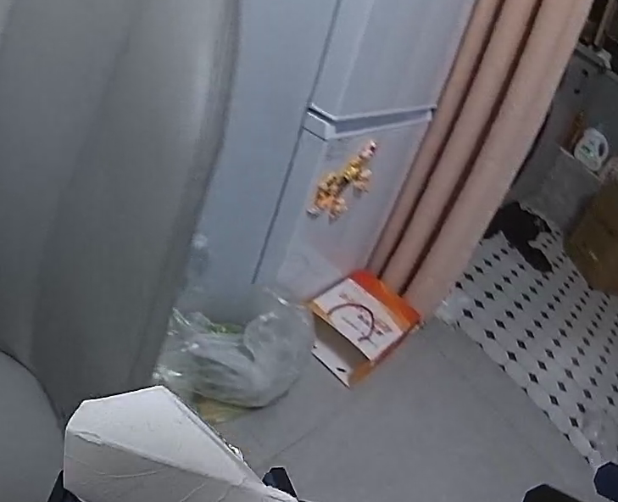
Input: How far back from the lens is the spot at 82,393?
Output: 15.3 in
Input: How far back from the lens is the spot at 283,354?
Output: 35.9 in
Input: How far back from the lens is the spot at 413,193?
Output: 50.9 in
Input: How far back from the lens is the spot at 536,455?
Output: 49.6 in
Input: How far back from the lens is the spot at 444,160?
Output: 47.8 in
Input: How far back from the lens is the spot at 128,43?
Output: 12.8 in
